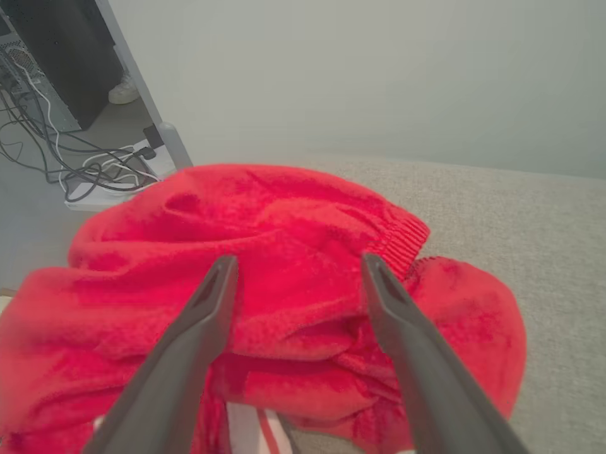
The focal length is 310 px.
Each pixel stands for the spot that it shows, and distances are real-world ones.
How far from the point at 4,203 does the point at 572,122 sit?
144.7 centimetres

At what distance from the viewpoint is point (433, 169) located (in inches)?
10.47

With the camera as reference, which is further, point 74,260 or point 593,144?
point 593,144

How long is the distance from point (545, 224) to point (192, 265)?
23.0 centimetres

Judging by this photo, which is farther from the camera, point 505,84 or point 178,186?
point 505,84

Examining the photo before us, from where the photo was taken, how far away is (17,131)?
1242mm

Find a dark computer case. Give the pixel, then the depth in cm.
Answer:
[59,57], 107.3 cm

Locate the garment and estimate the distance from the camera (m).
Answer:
[280,253], 0.117 m

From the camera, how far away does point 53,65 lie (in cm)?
105.0

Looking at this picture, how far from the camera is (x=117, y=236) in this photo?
12.8cm

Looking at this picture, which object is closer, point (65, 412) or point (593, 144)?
point (65, 412)

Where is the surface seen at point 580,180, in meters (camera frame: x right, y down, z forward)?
(0.221, -0.037, 0.238)

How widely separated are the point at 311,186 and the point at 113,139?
1.233 m

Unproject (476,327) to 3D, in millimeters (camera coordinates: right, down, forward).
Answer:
(67, 39, 116)

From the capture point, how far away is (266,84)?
1.772 ft

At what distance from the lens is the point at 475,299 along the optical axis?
119mm

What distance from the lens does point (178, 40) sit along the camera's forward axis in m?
0.523

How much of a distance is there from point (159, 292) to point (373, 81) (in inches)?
18.86

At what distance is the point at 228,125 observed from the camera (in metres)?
0.624
